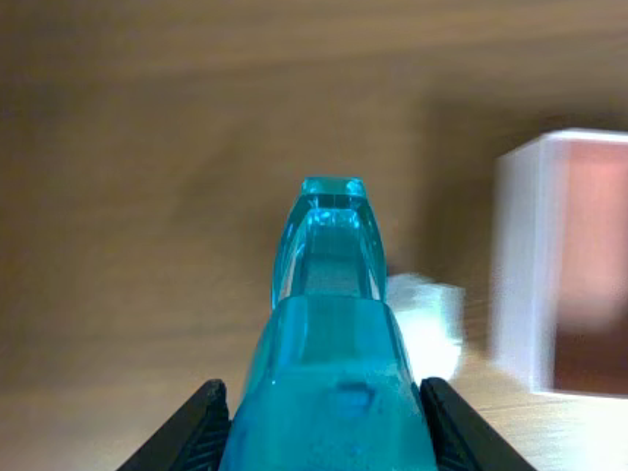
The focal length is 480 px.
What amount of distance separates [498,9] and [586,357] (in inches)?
13.14

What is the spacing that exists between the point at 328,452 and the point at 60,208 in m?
0.440

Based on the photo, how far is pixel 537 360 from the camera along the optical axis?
0.332m

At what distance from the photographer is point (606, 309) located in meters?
0.421

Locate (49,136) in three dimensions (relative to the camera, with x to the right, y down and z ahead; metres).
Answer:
(-0.242, -0.091, 0.443)

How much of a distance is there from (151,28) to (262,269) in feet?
0.811

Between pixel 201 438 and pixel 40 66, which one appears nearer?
pixel 201 438

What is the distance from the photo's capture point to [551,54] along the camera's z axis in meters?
0.436

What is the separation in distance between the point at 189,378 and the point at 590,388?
32.9cm

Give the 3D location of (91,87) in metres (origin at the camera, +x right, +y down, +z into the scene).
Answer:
(-0.205, -0.137, 0.444)

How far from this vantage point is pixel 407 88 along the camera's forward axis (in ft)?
1.435

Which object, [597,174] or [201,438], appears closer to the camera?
[201,438]

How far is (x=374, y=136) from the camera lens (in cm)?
43.6

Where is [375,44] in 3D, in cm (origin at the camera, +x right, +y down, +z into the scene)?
(5.8, -17.8, 44.0)

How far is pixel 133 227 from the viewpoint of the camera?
17.20 inches

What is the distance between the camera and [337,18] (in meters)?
0.442

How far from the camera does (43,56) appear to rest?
447 millimetres

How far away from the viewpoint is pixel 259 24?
1.455 ft

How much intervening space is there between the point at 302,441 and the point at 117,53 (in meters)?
0.460

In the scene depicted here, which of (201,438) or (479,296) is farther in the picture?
(479,296)
